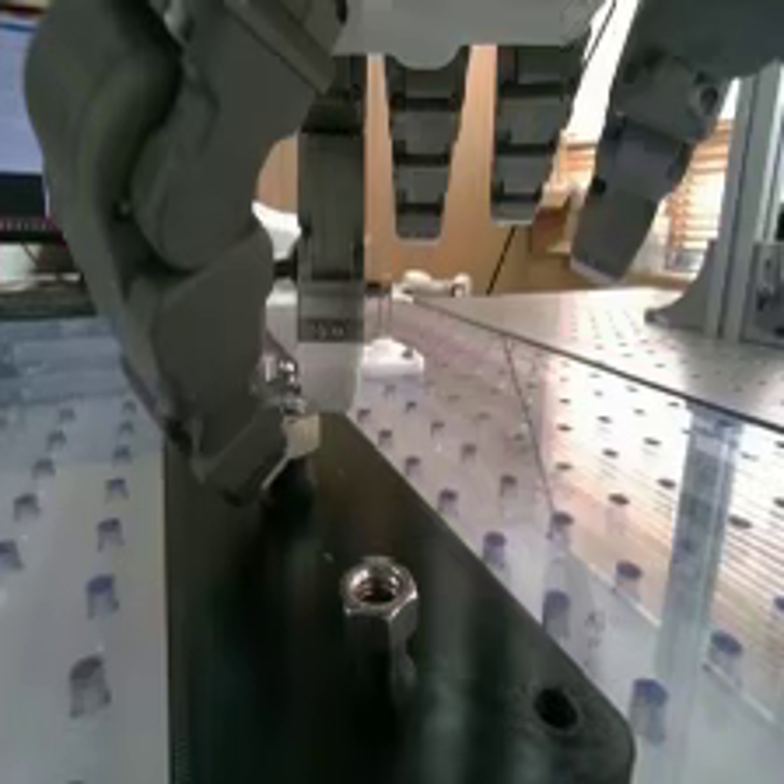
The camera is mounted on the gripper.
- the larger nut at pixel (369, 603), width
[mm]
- 12 mm.
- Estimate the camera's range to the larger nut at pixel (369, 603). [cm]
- 7.9 cm.
